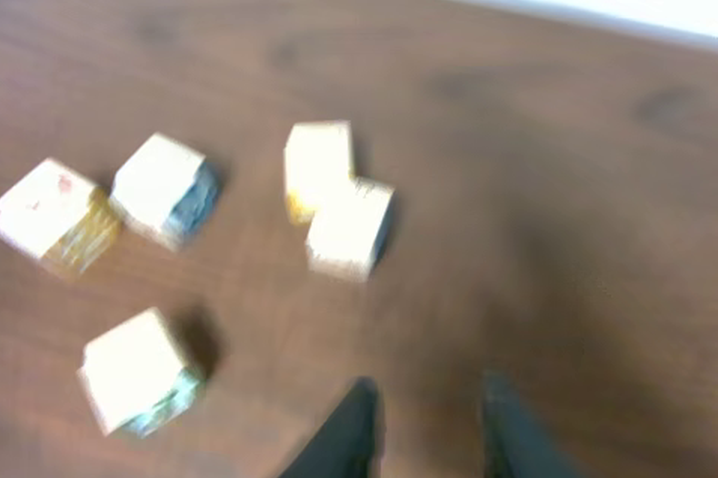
Find: distance between gripper tips and the cube at (56, 220).
1: 20.7 cm
2: 30.1 cm

1

